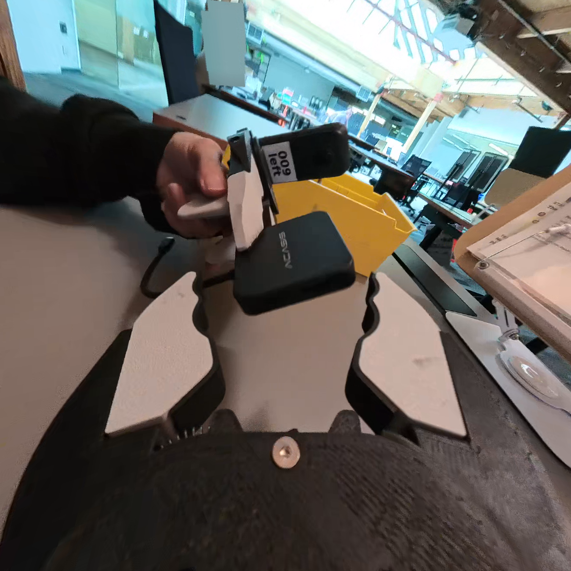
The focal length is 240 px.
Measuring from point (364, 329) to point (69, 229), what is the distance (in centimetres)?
28.4

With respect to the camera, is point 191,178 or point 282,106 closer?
point 191,178

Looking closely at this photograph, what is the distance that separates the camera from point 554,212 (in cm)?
29.7

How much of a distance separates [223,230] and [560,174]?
44.1 cm

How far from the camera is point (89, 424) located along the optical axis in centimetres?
5.8

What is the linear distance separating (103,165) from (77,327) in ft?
0.544

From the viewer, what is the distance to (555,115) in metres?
4.970

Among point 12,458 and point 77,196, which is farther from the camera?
point 77,196

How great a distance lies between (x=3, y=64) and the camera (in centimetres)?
54.8

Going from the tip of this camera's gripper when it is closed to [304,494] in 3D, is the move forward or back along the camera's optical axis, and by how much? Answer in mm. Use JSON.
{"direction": "back", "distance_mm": 100}

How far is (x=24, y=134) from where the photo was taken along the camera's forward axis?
217mm

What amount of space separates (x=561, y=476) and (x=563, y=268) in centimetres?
20.8

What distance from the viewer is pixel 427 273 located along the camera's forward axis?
0.528 meters

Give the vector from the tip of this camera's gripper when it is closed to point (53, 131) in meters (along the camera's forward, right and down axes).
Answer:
(0.080, -0.217, -0.137)

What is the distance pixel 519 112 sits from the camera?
4938mm

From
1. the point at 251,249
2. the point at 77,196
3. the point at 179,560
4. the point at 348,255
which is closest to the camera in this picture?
the point at 179,560

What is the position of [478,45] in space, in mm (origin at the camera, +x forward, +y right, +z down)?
(4001, 3221, -4001)

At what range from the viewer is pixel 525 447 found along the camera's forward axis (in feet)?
0.179

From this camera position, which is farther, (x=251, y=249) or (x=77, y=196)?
(x=77, y=196)

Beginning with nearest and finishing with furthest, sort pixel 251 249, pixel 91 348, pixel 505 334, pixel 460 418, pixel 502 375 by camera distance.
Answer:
pixel 460 418, pixel 251 249, pixel 91 348, pixel 502 375, pixel 505 334

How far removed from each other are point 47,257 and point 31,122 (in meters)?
0.132

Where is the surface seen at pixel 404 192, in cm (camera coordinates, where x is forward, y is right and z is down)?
(349.4, 173.3, -135.6)

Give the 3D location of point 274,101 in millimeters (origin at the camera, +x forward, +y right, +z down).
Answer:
(4759, -227, -3648)

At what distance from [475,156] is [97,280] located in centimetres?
328.2

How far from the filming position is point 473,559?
1.48 inches

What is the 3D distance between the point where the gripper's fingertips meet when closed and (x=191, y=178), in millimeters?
141

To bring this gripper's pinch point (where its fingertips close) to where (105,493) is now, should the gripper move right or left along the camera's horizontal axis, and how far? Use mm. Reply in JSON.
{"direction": "left", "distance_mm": 36}
